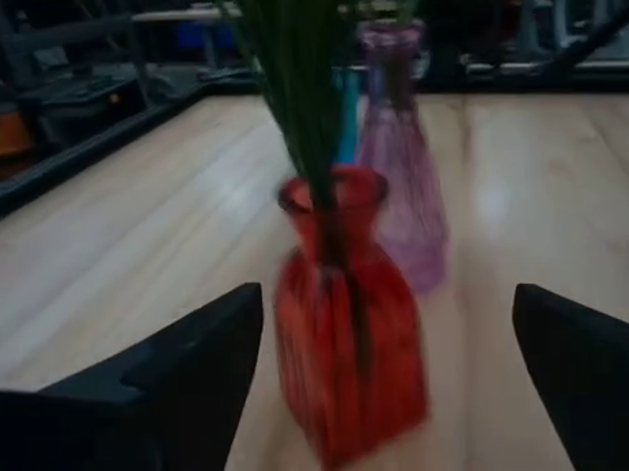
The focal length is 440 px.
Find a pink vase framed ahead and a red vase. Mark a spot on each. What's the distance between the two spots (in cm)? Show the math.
Pink vase framed ahead: pixel (394, 147), depth: about 22.8 cm
Red vase: pixel (345, 306), depth: about 14.9 cm
Gap across the image: about 7.3 cm
Depth gap = 22.8 - 14.9 = 7.9 cm
Total distance = sqrt(gap across the image^2 + depth gap^2) = sqrt(7.3^2 + 7.9^2) = 10.8 cm
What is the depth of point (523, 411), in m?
0.194
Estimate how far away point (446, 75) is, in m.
0.620
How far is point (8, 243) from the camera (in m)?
0.344
